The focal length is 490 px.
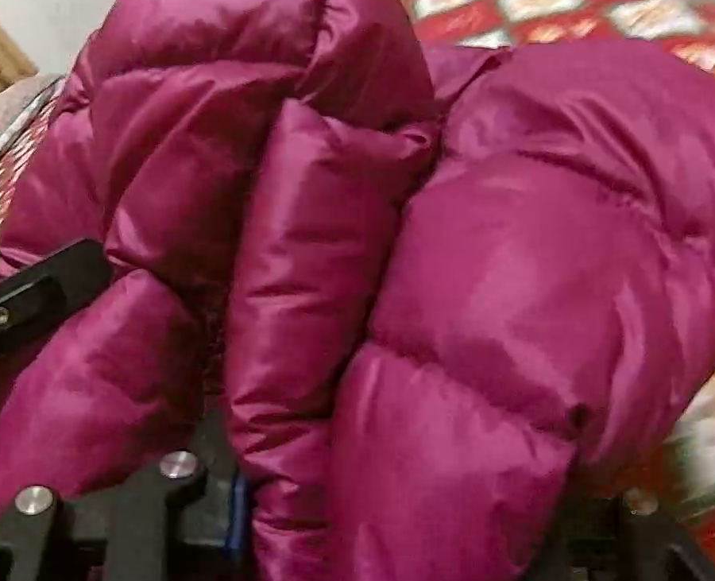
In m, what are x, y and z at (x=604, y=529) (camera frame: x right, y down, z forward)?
(0.043, 0.042, 0.070)

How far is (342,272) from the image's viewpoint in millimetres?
87

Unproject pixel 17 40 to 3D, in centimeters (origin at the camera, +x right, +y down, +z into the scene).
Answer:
(-168.0, -120.7, 174.5)

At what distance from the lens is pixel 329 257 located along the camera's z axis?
0.283ft

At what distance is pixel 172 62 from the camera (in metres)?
0.088

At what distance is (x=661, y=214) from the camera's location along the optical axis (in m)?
0.076

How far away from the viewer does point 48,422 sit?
0.086 m

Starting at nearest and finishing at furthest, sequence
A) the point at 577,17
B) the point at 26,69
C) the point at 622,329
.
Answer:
the point at 622,329 < the point at 577,17 < the point at 26,69

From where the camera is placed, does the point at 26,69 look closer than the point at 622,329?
No

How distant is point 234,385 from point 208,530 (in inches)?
1.02

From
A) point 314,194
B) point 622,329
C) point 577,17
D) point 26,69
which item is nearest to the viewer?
point 622,329

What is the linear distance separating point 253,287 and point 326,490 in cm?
3.8

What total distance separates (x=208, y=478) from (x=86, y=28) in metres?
2.536

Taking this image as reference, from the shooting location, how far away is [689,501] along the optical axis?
0.441ft

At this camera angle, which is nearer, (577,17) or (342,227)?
(342,227)

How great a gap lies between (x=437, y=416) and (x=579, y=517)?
0.119ft

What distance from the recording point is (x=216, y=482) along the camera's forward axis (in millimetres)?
78

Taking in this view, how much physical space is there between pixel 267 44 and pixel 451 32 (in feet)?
1.349

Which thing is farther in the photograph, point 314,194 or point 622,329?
point 314,194

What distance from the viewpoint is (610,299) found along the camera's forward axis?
67 mm

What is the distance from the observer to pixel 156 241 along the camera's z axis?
0.318 ft

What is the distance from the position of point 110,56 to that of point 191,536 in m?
0.103

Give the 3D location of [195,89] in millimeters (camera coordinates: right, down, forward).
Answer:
(-31, -39, 85)
